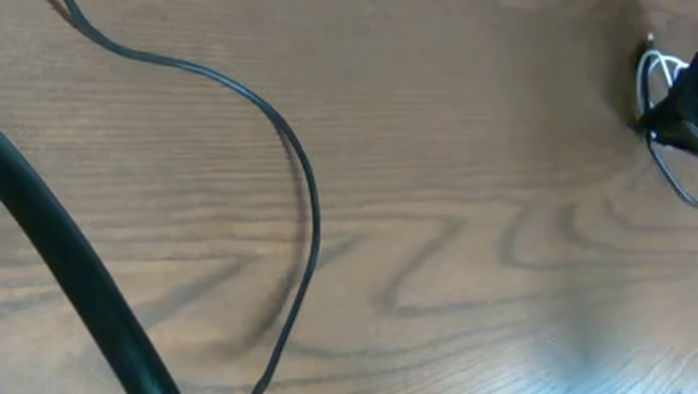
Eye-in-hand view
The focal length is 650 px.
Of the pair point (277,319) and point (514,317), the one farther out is point (514,317).
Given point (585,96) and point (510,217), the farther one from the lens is point (585,96).
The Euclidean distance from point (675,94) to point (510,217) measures two hundred ten millimetres.
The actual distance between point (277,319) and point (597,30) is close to five hundred three millimetres.
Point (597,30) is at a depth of seven hundred thirteen millimetres.
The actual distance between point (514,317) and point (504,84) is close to one hundred ninety-six millimetres.
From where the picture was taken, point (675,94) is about six hundred thirty-three millimetres away.
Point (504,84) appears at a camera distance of five hundred eighty millimetres.
